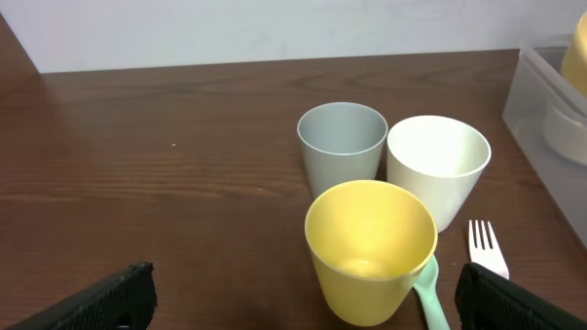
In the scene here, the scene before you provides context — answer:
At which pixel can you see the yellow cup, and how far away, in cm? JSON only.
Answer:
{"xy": [370, 247], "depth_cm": 24.7}

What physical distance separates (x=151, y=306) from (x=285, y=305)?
15.9 cm

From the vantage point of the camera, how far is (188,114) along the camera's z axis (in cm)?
46.5

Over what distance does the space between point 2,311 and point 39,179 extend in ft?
0.57

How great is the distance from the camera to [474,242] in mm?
263

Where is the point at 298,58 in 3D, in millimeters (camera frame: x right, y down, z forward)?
(9, -196, 586)

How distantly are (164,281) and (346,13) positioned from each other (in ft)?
1.59

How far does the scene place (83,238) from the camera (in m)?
0.30

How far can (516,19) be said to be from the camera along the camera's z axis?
0.52m

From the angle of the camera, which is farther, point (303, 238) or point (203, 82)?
point (203, 82)

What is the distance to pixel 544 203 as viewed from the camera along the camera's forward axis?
291 mm

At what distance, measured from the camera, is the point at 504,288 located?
0.07m

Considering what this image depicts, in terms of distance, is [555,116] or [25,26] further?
[25,26]

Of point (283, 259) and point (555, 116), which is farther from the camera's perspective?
point (555, 116)

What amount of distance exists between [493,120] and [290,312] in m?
0.35

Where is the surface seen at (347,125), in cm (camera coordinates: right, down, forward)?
(5.2, -3.9, 30.6)

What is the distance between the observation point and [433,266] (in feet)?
0.81

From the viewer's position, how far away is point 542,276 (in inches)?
9.36
